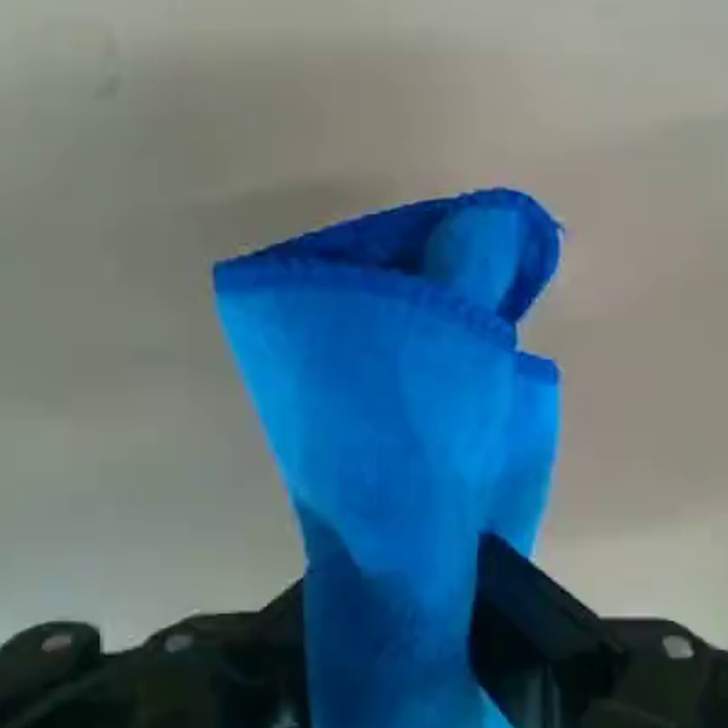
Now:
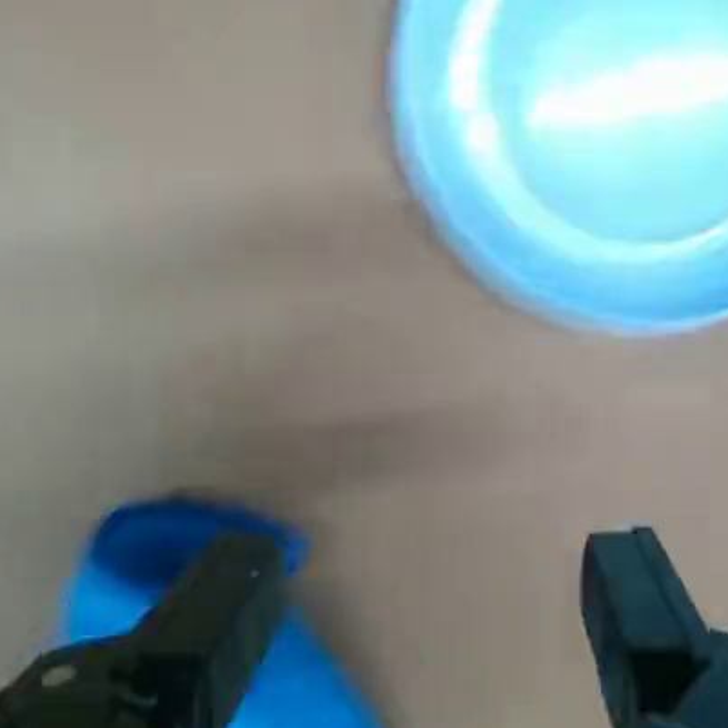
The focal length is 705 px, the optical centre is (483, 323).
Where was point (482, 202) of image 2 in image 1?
out of view
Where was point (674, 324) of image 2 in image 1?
out of view
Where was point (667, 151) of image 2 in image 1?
out of view
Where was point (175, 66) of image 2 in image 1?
out of view
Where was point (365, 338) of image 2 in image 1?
out of view
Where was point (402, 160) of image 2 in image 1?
out of view
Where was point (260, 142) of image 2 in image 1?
out of view
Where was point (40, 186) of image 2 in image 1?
out of view
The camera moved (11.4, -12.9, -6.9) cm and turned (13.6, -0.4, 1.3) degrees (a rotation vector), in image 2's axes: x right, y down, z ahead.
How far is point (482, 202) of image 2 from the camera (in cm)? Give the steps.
Same point in image 1: out of view, so can't triangulate
Depth ≈ 28.6 cm
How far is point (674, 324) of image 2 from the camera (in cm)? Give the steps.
Same point in image 1: out of view, so can't triangulate
Depth ≈ 28.9 cm
